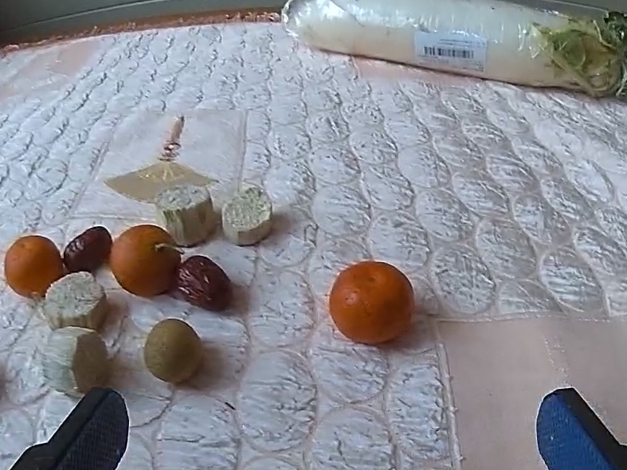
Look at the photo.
- Reading across the image the way English is read, which one comes later, the wrinkled red date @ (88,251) or the orange @ (370,298)?
A) the wrinkled red date B) the orange
- B)
- With 12 o'clock as straight ahead, which is closer to the direction of the wrinkled red date for a viewer at the camera looking where it looks: 3 o'clock or 9 o'clock?
A) 3 o'clock B) 9 o'clock
- B)
